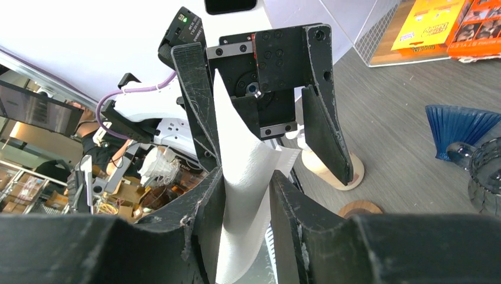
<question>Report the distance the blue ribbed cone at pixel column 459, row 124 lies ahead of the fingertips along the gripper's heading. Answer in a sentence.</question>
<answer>The approach-axis offset between the TCP and the blue ribbed cone at pixel column 459, row 124 is 17.2 cm.</answer>
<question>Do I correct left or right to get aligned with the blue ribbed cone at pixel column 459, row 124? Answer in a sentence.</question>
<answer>In this image, the blue ribbed cone at pixel column 459, row 124 sits on the gripper's right.</answer>
